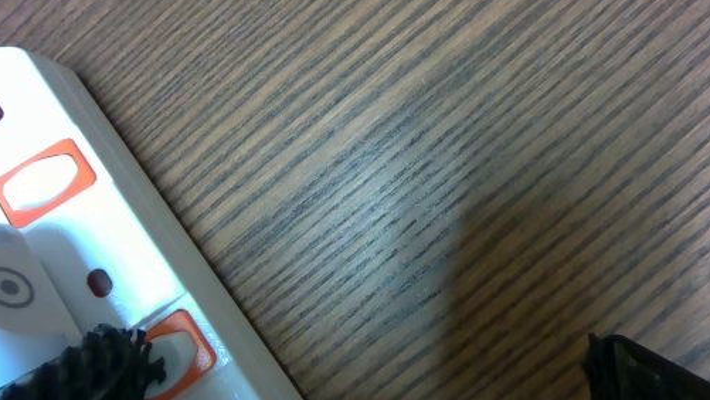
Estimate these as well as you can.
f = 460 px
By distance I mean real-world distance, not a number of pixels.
Going straight from the point at 401,27 to the point at 576,13 covers 5 cm.
The depth at the point at 576,13 is 11 cm.
As far as I can tell, the point at 333,57 is 13 cm from the camera.
In camera coordinates, the point at 492,44 has a depth of 12 cm.
Going straight from the point at 333,57 to the point at 9,24 covers 11 cm.
For the point at 92,90 versus the point at 373,322, closer to the camera is the point at 373,322.
Straight-line distance, the point at 92,90 to the point at 373,322: 11 cm.
